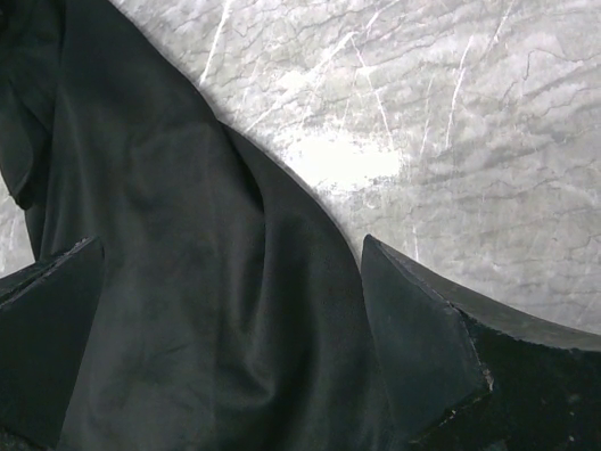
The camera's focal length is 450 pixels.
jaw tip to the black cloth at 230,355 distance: 11.1 cm.
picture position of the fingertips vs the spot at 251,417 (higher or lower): Higher.
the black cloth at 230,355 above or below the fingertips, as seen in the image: Below.
